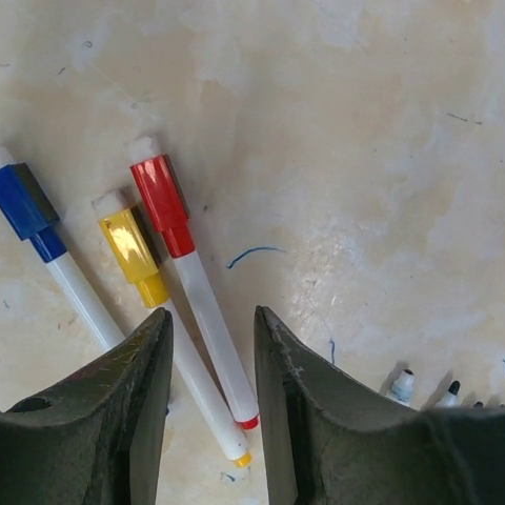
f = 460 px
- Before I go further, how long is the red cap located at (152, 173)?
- It's about 1.3 inches long.
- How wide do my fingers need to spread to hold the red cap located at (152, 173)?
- That'd be about 0.4 inches.
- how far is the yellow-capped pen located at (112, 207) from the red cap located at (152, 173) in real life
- Approximately 0.9 inches.
